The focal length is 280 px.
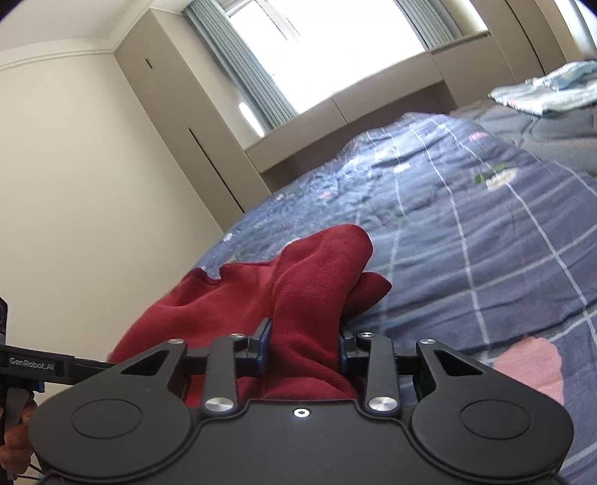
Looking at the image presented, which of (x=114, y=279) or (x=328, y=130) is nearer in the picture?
(x=114, y=279)

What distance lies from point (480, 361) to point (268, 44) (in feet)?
8.500

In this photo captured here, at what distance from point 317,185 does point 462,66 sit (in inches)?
49.23

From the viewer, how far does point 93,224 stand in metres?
1.234

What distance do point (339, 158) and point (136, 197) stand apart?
1306 mm

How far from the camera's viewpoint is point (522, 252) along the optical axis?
15.5 centimetres

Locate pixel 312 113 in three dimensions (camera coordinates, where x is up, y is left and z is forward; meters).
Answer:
(0.870, -0.050, 1.564)

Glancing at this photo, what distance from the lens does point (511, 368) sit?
0.335 ft

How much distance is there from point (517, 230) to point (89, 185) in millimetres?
1848

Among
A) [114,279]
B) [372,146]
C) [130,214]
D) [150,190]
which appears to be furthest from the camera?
[150,190]

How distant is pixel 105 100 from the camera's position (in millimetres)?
1430

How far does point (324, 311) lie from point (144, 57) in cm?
246.8

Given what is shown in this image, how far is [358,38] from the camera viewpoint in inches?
64.77

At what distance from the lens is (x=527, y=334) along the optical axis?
110 mm

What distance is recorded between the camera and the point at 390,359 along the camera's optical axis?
0.076 metres

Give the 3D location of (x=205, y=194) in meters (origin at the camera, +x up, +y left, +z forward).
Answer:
(0.466, 0.763, 2.031)

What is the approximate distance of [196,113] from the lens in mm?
1705

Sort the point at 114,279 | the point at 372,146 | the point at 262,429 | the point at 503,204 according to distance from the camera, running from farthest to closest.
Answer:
the point at 114,279 → the point at 372,146 → the point at 503,204 → the point at 262,429

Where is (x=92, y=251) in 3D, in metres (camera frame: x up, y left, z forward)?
(0.019, 1.149, 1.197)

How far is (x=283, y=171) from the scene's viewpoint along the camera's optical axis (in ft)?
6.927

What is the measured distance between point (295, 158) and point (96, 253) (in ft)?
5.092

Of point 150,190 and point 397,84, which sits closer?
point 397,84
